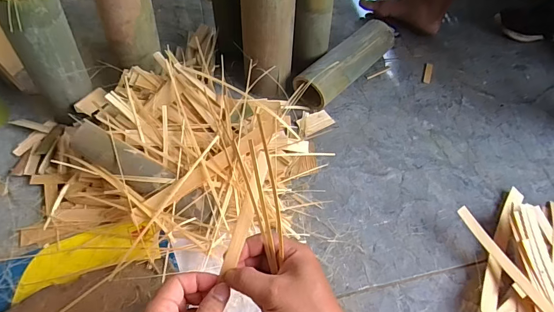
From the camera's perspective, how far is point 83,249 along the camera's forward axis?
1.893ft

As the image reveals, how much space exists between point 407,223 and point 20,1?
0.676 m

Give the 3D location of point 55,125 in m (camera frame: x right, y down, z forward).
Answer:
(-0.421, -0.059, 0.698)

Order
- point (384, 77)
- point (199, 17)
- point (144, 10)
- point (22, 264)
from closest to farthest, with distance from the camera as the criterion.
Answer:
point (22, 264)
point (144, 10)
point (384, 77)
point (199, 17)

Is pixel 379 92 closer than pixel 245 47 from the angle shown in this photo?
No

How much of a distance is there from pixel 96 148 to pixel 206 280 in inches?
13.36

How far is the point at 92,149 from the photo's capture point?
1.933 ft

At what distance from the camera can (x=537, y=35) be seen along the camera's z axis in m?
0.894

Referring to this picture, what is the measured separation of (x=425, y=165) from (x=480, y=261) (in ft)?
0.646

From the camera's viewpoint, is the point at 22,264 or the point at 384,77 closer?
the point at 22,264

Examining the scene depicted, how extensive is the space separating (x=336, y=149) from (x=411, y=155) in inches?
6.05

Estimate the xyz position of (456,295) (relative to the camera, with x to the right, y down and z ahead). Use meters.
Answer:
(0.290, 0.224, 0.576)

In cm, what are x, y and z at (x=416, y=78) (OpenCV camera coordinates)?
(33.8, -18.7, 84.2)

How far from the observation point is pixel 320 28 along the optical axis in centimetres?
72.4

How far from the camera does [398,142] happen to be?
0.732 m

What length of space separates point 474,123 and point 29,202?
87.5cm

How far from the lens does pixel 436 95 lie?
0.810 meters

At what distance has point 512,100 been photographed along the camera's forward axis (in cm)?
81.5

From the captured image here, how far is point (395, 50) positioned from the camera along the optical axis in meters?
0.877

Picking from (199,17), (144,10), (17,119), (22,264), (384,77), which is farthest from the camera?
(199,17)

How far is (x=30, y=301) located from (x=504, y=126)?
0.917 metres

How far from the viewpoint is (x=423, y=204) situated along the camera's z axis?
65.4cm

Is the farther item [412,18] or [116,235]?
[412,18]
